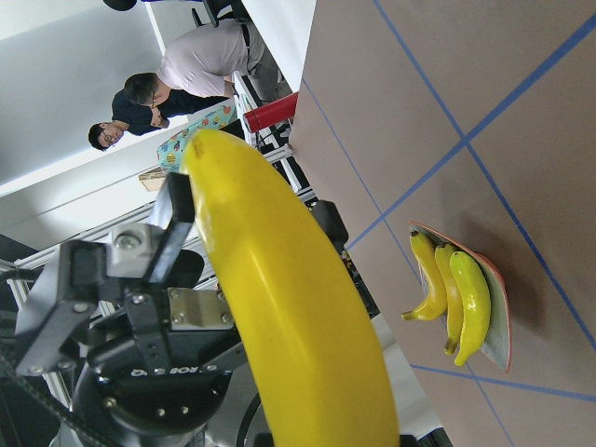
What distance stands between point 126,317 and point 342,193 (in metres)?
1.022

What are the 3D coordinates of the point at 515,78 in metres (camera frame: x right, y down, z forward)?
(0.245, -0.162, 0.483)

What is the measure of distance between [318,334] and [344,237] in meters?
0.144

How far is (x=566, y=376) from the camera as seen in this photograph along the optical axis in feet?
2.078

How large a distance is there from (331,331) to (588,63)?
41.3cm

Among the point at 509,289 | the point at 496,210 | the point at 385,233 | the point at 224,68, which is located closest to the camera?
the point at 496,210

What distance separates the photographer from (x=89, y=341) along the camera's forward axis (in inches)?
7.31

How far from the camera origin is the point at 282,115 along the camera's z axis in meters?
1.325

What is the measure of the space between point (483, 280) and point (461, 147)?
0.203m

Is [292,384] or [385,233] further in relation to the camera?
[385,233]

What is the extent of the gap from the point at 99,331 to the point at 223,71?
98.50 inches

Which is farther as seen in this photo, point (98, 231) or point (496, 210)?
point (98, 231)

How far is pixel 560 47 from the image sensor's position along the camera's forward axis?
0.418 m

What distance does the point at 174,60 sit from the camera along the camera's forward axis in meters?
2.432

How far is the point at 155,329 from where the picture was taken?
0.586 ft

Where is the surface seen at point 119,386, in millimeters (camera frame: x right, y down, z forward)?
(-85, 78, 205)

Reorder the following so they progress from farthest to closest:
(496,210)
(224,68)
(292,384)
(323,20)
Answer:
(224,68) > (323,20) > (496,210) > (292,384)

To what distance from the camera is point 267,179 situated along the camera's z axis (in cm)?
16.1

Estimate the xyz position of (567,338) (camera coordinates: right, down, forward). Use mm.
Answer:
(374, 162, 594)

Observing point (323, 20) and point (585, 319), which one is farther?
point (323, 20)

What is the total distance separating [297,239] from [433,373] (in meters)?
1.139

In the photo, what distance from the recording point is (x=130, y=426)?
203 millimetres

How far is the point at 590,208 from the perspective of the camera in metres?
0.467
